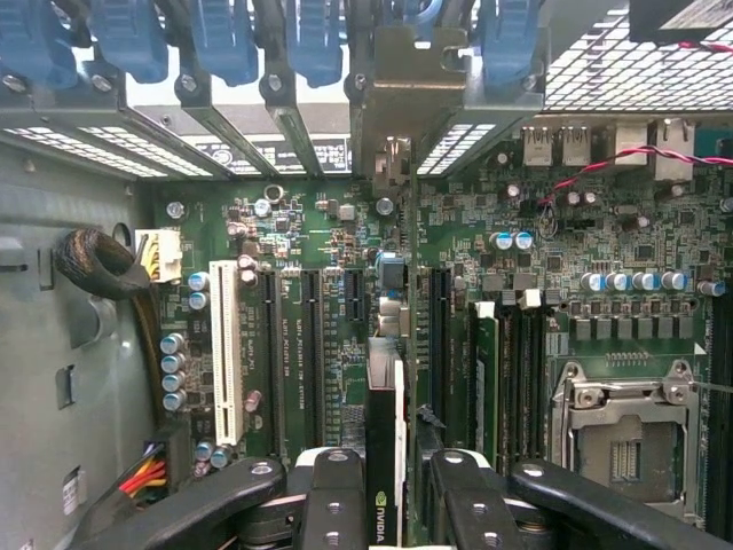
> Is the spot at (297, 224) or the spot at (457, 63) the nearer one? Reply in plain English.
The spot at (457, 63) is the nearer one.
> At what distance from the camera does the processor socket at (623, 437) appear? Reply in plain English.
Somewhere near 226 mm.
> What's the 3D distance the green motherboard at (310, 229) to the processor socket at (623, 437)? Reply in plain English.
I get 188 mm.
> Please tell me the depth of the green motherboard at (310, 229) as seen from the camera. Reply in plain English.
218 mm.
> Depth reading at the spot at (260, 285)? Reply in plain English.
The spot at (260, 285) sits about 213 mm away.
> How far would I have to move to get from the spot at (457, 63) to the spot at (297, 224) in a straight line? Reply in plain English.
Roughly 130 mm.
